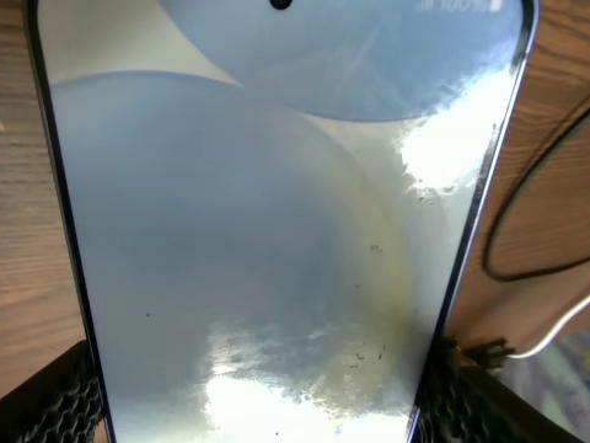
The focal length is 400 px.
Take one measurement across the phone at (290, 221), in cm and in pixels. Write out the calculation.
Physical span ≈ 7.7 cm
Edges: (64, 221), (476, 221)
Span in pixels = 476 - 64 = 412 px
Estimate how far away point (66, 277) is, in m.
0.175
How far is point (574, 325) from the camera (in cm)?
57.7
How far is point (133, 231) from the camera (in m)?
0.074
